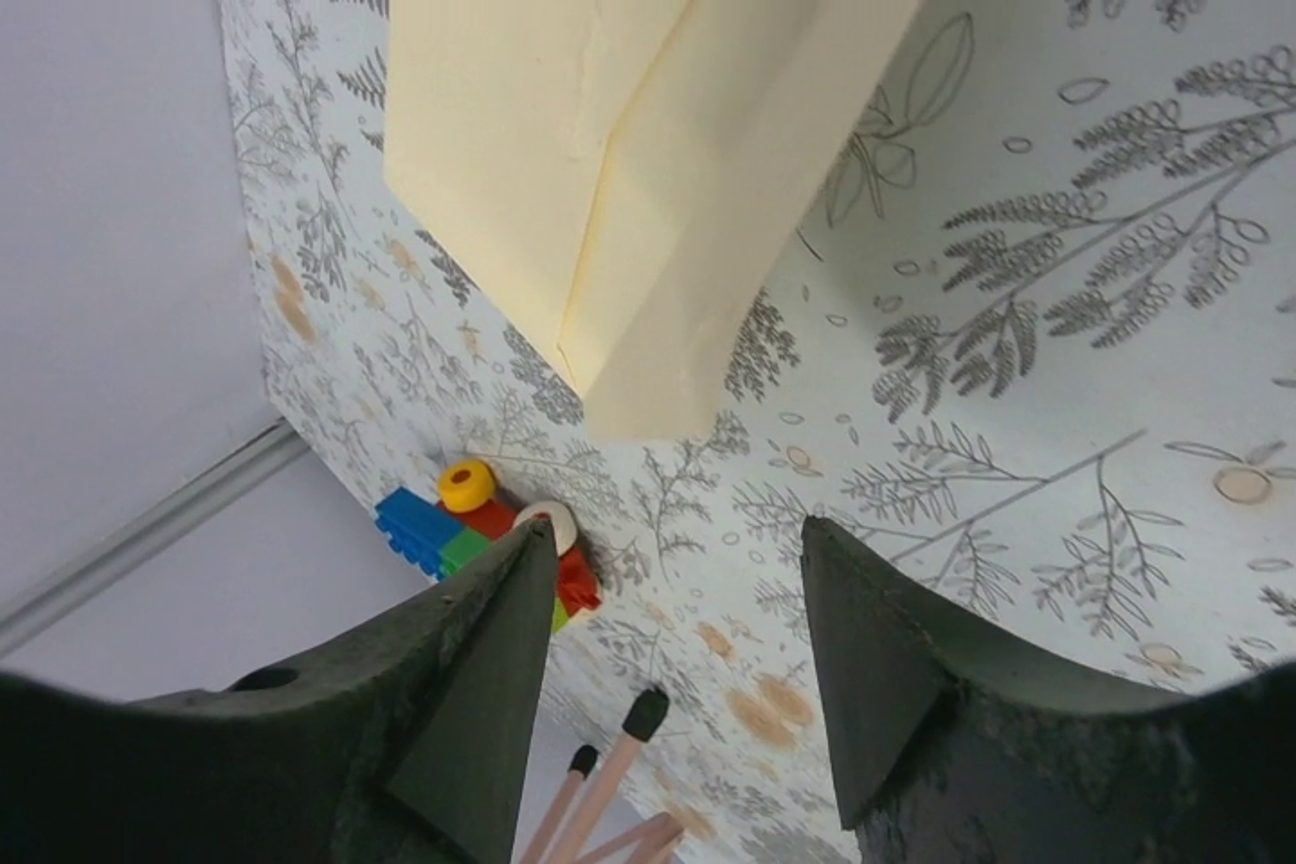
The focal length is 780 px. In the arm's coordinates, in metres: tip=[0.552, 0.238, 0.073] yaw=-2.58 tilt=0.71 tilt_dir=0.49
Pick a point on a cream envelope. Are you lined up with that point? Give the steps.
Cream envelope: pixel (614, 134)
Spot straight below the gripper: (864, 358)
Offset right in the image: about -0.074 m
Offset up in the image: about 0.035 m
Image right, in the arm's axes = (cos(yaw), sin(yaw)) = (cos(-2.58), sin(-2.58)) = (-0.846, -0.533)
Image up, in the arm's axes = (-sin(yaw), cos(yaw)) = (0.533, -0.846)
Move = offset right * image right + offset up * image up = -0.074 * (-0.846, -0.533) + 0.035 * (0.533, -0.846) = (0.081, 0.010) m
Target = tip + move = (0.552, 0.238) + (0.081, 0.010) = (0.633, 0.248) m
Length of the move = sqrt(0.081^2 + 0.010^2) = 0.082 m
Lined up (within 0.02 m)? 0.082 >= 0.02, so no
